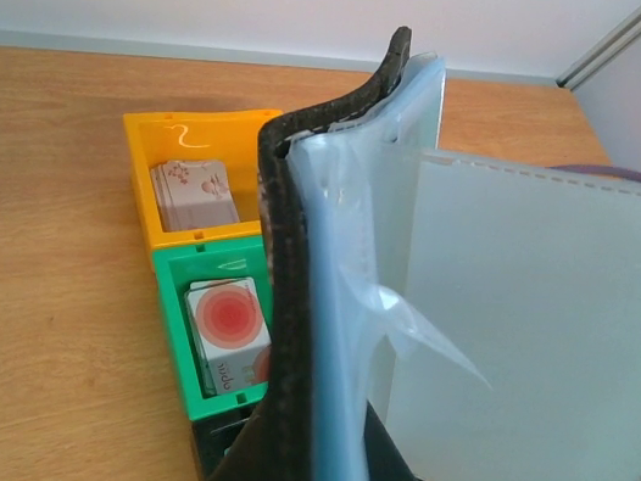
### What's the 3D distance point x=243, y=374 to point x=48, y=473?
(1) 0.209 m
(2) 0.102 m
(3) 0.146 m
3

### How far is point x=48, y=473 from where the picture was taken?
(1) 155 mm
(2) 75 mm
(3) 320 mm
3

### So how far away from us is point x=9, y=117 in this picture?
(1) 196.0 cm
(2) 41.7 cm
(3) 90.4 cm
2

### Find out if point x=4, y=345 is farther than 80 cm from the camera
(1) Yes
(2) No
2

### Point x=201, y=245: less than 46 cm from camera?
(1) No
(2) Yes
2

